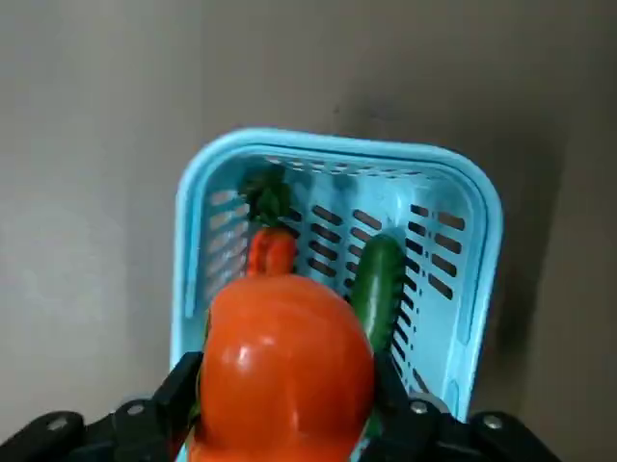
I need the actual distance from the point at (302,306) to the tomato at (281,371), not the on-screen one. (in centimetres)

2.3 centimeters

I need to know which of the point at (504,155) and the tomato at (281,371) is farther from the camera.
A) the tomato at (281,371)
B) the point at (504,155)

B) the point at (504,155)

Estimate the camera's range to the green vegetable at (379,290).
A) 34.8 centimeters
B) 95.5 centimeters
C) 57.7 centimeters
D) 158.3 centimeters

A) 34.8 centimeters

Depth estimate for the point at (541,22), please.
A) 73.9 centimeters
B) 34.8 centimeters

B) 34.8 centimeters

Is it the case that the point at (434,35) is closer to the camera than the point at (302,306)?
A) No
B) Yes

A) No

